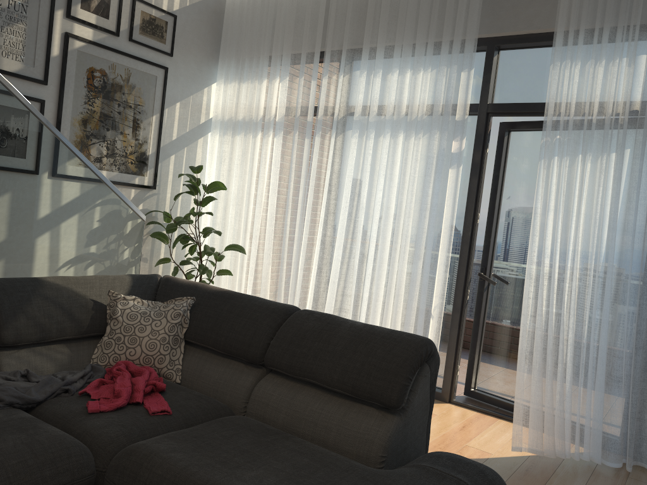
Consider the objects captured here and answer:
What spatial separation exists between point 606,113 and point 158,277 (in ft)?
8.59

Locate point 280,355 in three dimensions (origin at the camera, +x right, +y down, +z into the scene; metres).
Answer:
(-0.18, 0.46, 2.29)

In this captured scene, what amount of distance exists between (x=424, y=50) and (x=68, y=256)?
2619 millimetres

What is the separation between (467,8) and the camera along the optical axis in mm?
3668

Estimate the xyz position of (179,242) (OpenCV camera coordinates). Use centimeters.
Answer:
(-125, 0, 487)

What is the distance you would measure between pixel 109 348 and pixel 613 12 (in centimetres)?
315

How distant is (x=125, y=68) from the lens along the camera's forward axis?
421cm

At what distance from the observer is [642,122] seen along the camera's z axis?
2.99 meters

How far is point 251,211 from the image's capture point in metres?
4.68

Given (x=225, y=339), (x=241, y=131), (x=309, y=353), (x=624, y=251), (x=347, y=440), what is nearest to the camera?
(x=347, y=440)

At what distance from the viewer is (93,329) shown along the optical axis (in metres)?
2.50

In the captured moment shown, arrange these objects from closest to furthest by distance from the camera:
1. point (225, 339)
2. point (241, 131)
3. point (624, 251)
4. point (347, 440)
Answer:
1. point (347, 440)
2. point (225, 339)
3. point (624, 251)
4. point (241, 131)

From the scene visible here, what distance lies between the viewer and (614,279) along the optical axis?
10.4 ft

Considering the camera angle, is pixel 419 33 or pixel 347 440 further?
pixel 419 33

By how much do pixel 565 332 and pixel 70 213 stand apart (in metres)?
2.74

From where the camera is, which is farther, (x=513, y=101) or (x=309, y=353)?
(x=513, y=101)

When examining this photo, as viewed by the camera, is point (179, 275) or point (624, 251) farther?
point (179, 275)

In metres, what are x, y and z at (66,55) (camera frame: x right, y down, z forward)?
(-1.76, -1.28, 3.83)

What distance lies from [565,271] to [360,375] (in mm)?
1629

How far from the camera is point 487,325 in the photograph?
396 cm

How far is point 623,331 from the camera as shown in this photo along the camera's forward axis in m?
3.02

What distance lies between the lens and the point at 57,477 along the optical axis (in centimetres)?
163

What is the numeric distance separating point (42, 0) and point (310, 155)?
85.7 inches
